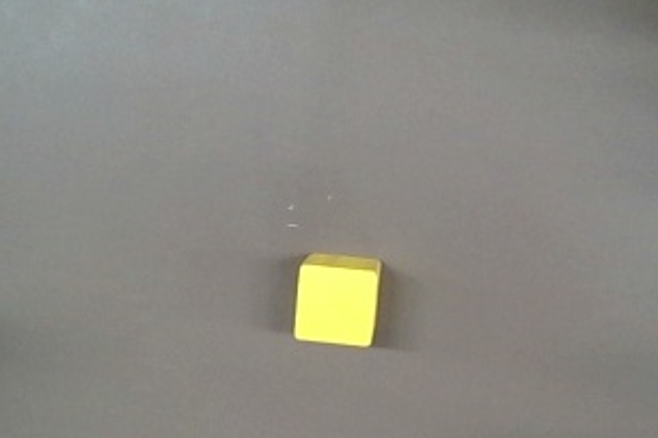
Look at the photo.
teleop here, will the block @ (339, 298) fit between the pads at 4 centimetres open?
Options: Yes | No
No
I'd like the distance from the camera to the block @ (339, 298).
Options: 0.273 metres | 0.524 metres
0.524 metres
